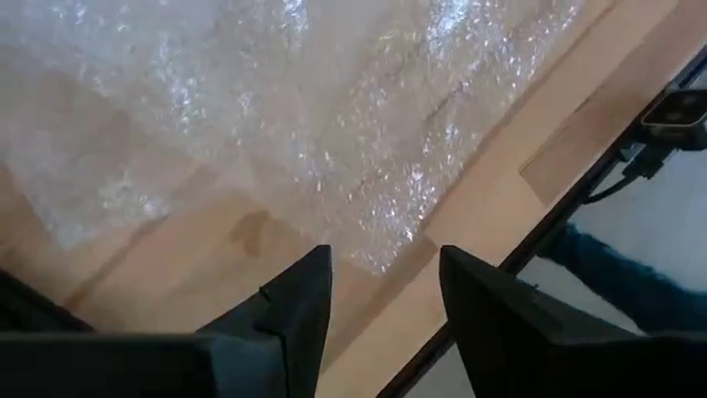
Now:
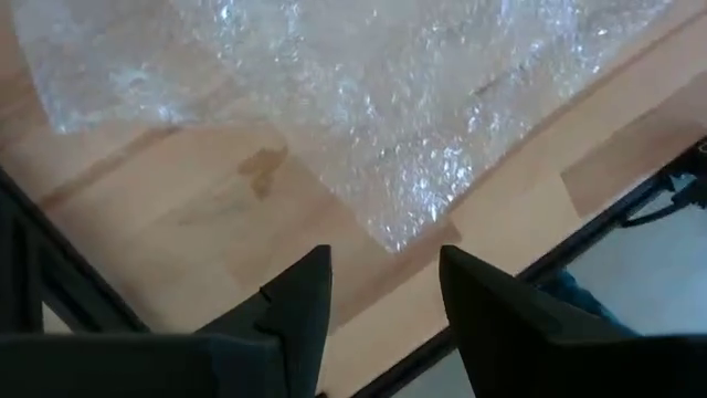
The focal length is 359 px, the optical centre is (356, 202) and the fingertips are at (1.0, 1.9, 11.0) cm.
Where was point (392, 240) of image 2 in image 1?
[376, 265]
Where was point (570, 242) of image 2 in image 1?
[539, 230]
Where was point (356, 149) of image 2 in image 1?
[326, 199]
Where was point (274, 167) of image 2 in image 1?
[259, 230]
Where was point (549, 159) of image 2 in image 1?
[506, 162]
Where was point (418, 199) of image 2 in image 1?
[391, 226]
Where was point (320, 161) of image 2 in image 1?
[298, 217]
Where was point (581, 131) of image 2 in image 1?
[529, 130]
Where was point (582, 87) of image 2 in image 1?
[522, 92]
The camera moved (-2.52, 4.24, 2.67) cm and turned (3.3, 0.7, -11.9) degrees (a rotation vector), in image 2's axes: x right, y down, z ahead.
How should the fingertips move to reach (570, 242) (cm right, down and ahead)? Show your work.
Same point in image 1: (539, 230)
Lens distortion: small
Corrected for the turn = (539, 230) rotated by (-3.3, -0.7, 11.9) degrees = (523, 287)
Shift in x = 523 - 570 = -47 px
Pixels from centre = 523 - 356 = 167 px
Depth = (focal length * move right - pixels from centre * move ahead) / shift = (359 * (-2.52) - 167 * 2.67) / (-47) = (-904.68 - 445.89) / (-47) = -1350.57 / (-47) = 28.7 cm
Right of the camera ~ 17.3 cm
Down from the camera ~ 3.3 cm
Offset = (right, down, depth) - fingertips = (17.3, 3.3, 28.7) - (1.0, 1.9, 11.0) = (16.3, 1.4, 17.7) cm
Between the fingers? no
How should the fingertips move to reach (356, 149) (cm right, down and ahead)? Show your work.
Same point in image 1: (326, 199)
Lens distortion: small
Corrected for the turn = (326, 199) rotated by (-3.3, -0.7, 11.9) degrees = (321, 213)
Shift in y = 213 - 149 = 64 px
Pixels from centre = 213 - 202 = 11 px
Depth = (focal length * move down - pixels from centre * move ahead) / shift = (359 * 4.24 - 11 * 2.67) / 64 = (1522.16 - 29.37) / 64 = 1492.79 / 64 = 23.3 cm
Right of the camera = (x - centre x) * depth / focal length = (356 - 356) * 23.3 / 359 = 0.0 cm
Down from the camera = (y - centre y) * depth / focal length = (149 - 202) * 23.3 / 359 = -3.4 cm
Offset = (right, down, depth) - fingertips = (0.0, -3.4, 23.3) - (1.0, 1.9, 11.0) = (-1.0, -5.3, 12.3) cm
Between the fingers? no
